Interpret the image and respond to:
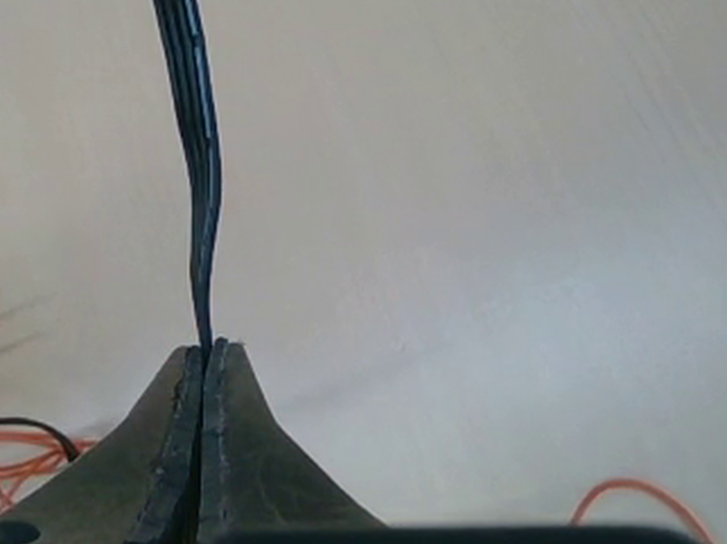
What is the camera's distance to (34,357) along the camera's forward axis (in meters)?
0.322

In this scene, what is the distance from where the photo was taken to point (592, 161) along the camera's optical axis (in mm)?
320

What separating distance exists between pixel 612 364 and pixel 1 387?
8.52 inches

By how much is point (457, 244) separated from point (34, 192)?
16.3cm

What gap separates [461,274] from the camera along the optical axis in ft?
1.033

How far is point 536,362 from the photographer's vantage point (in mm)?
306

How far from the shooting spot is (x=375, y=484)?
301 mm

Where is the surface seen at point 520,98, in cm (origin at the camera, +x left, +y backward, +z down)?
(-5.5, -32.7, -6.2)

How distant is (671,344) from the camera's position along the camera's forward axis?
303mm

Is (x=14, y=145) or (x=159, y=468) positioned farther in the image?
(x=14, y=145)

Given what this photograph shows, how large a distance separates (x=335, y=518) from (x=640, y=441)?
0.783ft

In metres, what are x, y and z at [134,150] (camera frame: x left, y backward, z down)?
(0.089, -0.337, -0.047)

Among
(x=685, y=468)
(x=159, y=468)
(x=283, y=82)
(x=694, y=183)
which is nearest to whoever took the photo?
(x=159, y=468)

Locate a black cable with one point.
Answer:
[188,89]

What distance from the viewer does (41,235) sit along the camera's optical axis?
0.332 metres

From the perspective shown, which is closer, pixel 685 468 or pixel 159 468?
pixel 159 468

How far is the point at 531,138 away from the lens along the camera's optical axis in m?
0.324

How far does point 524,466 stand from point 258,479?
0.223 m
